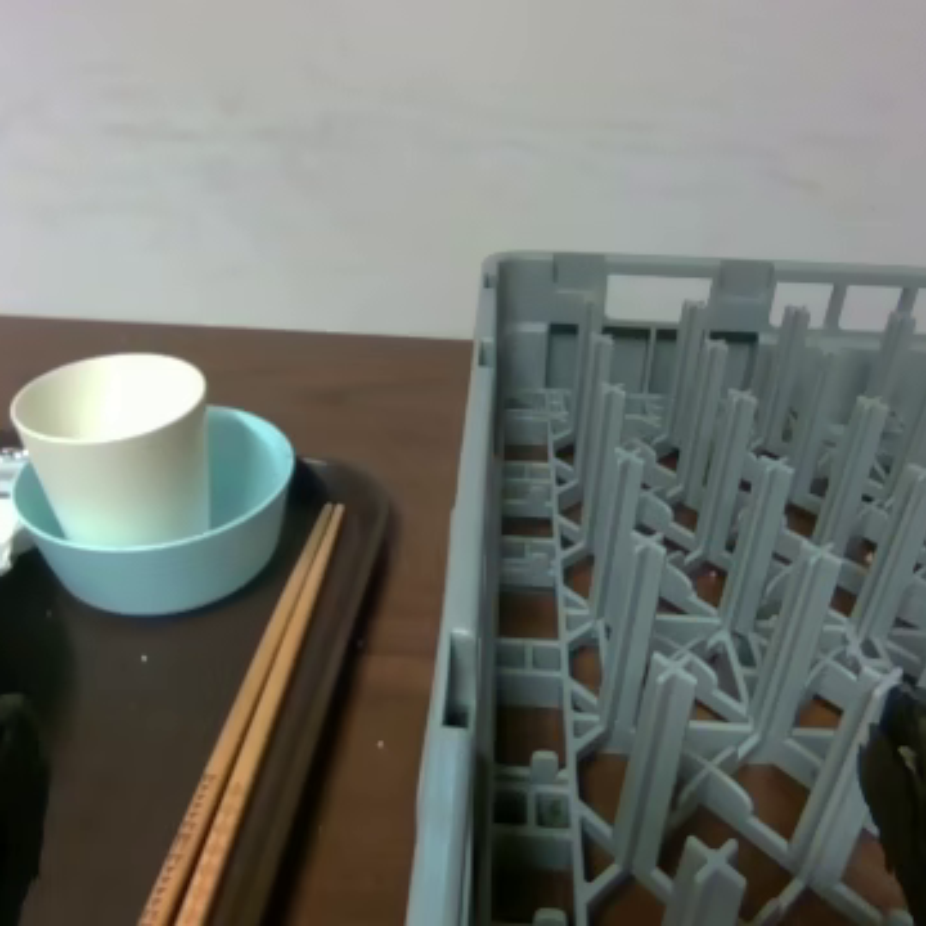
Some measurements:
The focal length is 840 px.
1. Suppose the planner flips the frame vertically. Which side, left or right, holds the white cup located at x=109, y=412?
left
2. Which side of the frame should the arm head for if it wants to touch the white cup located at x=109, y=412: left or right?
left
